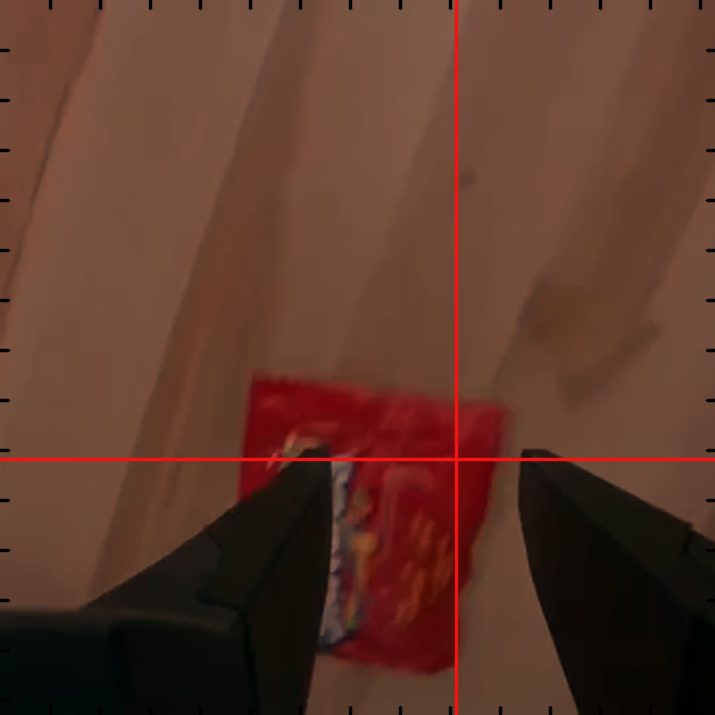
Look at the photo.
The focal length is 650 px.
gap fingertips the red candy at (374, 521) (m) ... 0.082
